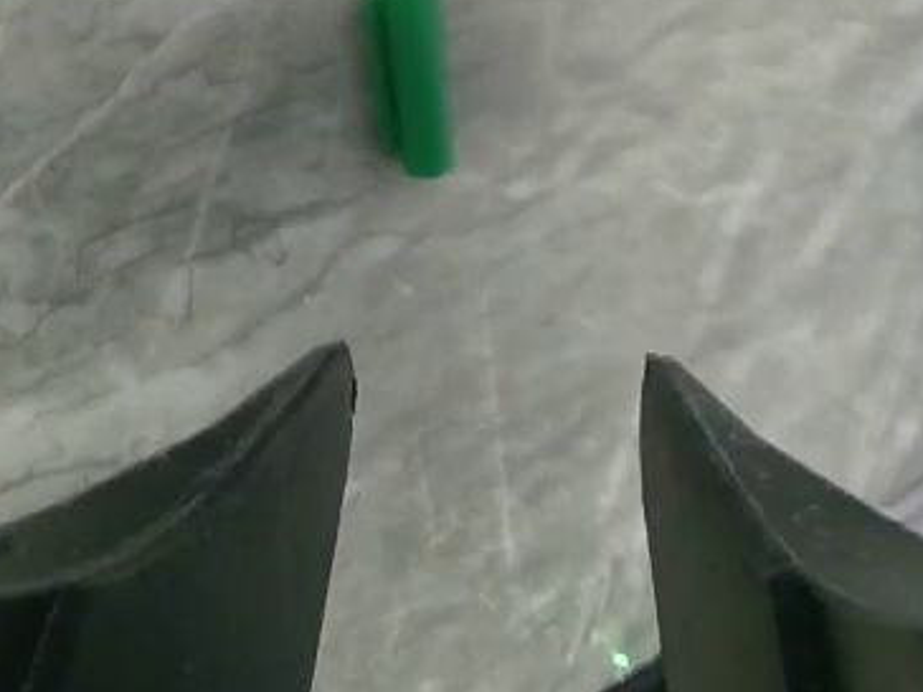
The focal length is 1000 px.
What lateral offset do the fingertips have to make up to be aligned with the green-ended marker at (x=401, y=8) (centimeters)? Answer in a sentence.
The sideways correction needed to align the end effector with the green-ended marker at (x=401, y=8) is 2.1 centimeters left.
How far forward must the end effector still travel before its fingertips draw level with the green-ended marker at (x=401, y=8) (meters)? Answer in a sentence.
The fingertips would draw level with the green-ended marker at (x=401, y=8) after a forward move of 0.077 meters.
